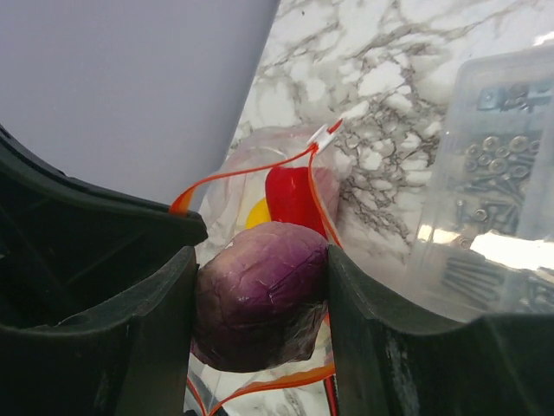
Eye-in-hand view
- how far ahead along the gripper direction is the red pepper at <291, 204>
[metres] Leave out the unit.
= 0.145
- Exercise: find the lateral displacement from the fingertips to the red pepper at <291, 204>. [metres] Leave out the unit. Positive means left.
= -0.019
